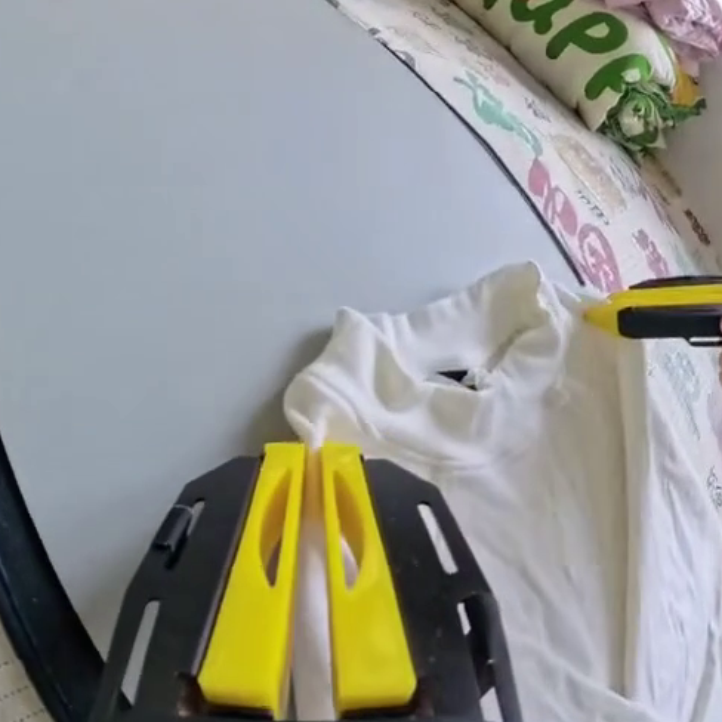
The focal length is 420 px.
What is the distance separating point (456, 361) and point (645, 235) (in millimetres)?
986

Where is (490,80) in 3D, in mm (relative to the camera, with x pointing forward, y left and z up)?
(908, -331, 707)

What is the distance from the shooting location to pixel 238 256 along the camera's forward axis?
1.060 ft

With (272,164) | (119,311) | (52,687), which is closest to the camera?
(52,687)

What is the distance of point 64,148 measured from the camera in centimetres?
30.0

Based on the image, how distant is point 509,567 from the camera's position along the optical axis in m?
0.332

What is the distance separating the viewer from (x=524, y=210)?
57.3 cm

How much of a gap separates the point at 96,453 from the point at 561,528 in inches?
15.72

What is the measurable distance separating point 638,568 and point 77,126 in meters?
0.757

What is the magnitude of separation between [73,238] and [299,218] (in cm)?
19.3

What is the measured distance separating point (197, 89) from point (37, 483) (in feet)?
1.427

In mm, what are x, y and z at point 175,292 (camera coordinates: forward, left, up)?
(286, 134, 54)

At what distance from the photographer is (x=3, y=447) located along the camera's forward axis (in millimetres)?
194

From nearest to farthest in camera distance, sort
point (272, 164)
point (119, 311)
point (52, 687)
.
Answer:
1. point (52, 687)
2. point (119, 311)
3. point (272, 164)

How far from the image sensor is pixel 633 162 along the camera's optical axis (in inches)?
56.30

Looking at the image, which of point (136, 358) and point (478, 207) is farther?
point (478, 207)

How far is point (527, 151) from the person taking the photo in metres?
0.753

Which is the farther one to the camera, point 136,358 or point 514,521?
point 514,521

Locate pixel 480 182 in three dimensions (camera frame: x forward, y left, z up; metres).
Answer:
(0.546, -0.165, 0.248)

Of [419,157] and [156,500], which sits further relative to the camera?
[419,157]

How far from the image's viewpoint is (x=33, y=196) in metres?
0.269

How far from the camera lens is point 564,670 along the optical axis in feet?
0.987

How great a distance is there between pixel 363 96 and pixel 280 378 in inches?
17.73
